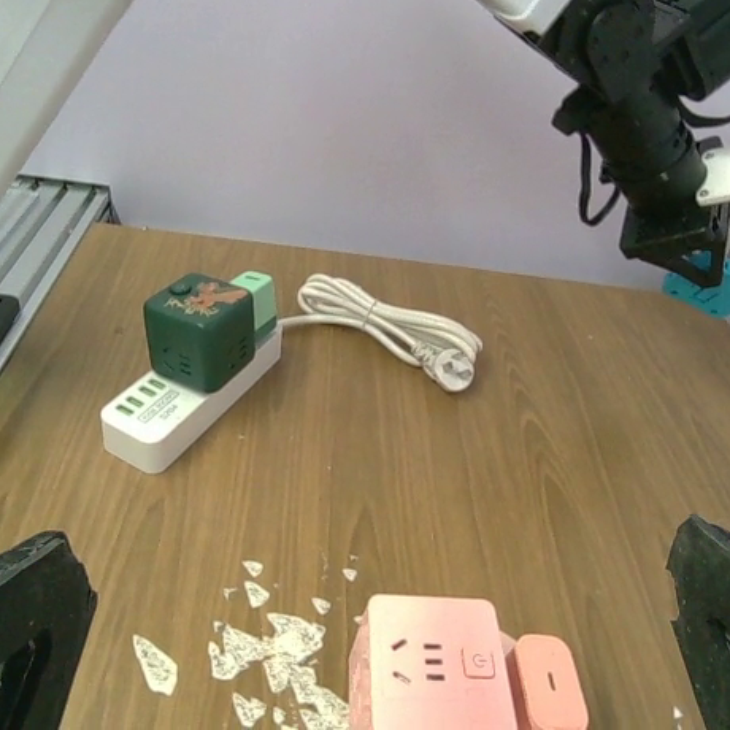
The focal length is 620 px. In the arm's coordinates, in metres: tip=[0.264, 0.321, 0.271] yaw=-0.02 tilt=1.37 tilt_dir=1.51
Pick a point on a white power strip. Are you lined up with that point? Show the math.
White power strip: at (157, 416)
Going straight down, the gripper lands: below the image
Gap right in the image ≈ -0.102 m
Gap up in the image ≈ 0.239 m
Image right, in the arm's axes = (cos(yaw), sin(yaw)) = (cos(-0.02), sin(-0.02)) = (1.000, -0.020)
Image up, in the arm's axes = (-sin(yaw), cos(yaw)) = (0.020, 1.000)
Move = gap right × image right + gap up × image up = -0.102 × (1.000, -0.020) + 0.239 × (0.020, 1.000) = (-0.097, 0.241) m
Goal = tip + move = (0.264, 0.321) + (-0.097, 0.241) = (0.167, 0.562) m
Distance to move = √((-0.097)² + 0.241²) = 0.260 m
Lined up (within 0.02 m)? 0.260 ≥ 0.02, so no
